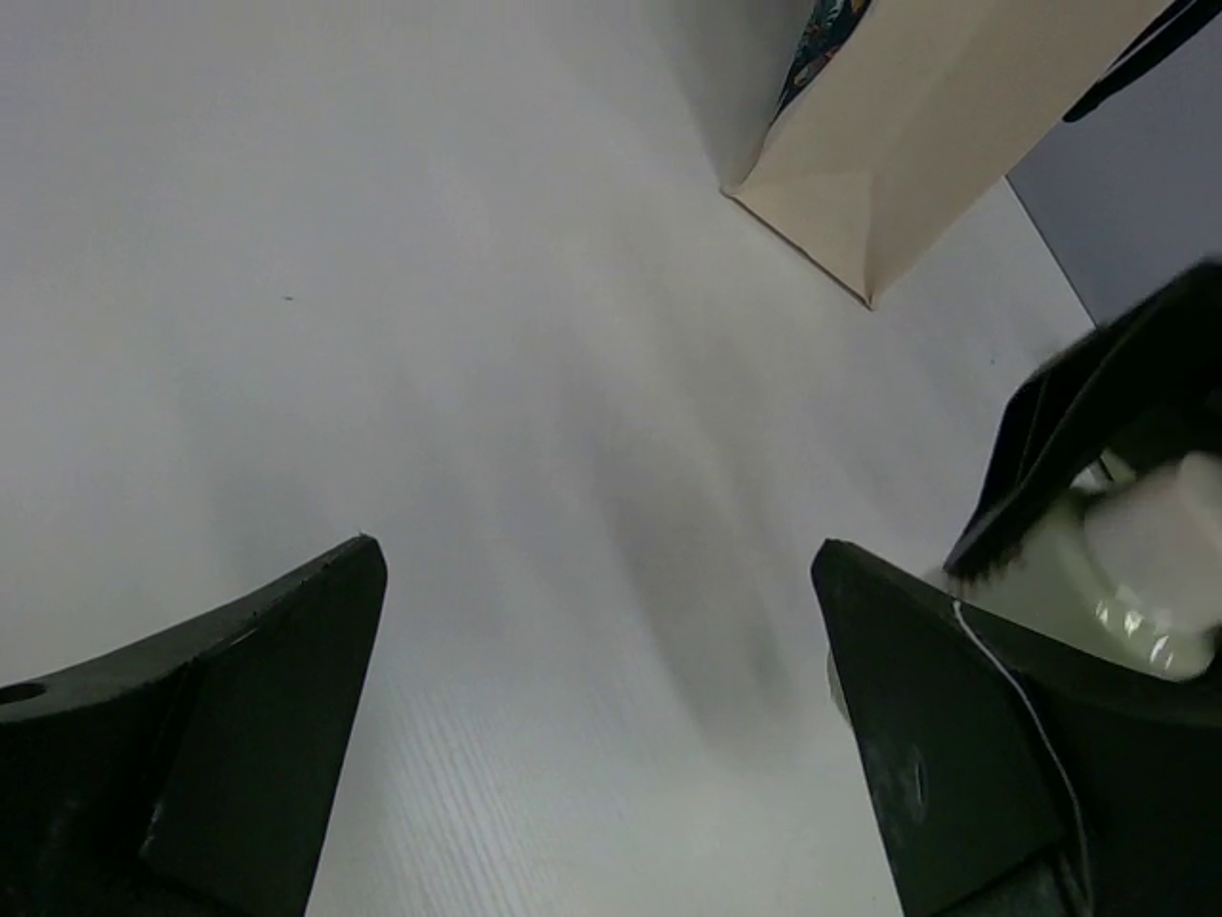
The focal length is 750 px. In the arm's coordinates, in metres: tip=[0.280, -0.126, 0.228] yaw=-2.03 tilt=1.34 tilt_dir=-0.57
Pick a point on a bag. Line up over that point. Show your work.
Bag: pixel (940, 90)
Spot straight below the gripper: (409, 704)
Offset right in the picture ≈ 0.254 m
Offset up in the picture ≈ 0.363 m
Picture right, in the arm's axes = (cos(yaw), sin(yaw)) = (cos(-2.03), sin(-2.03)) = (-0.443, -0.896)
Picture up, in the arm's axes = (-sin(yaw), cos(yaw)) = (0.896, -0.443)
Move = offset right * picture right + offset up * picture up = 0.254 * (-0.443, -0.896) + 0.363 * (0.896, -0.443) = (0.213, -0.388) m
New position = tip + move = (0.280, -0.126) + (0.213, -0.388) = (0.493, -0.514) m
Distance to move = sqrt(0.213^2 + (-0.388)^2) = 0.443 m
Lined up to begin with (within 0.02 m)? 0.443 >= 0.02, so no
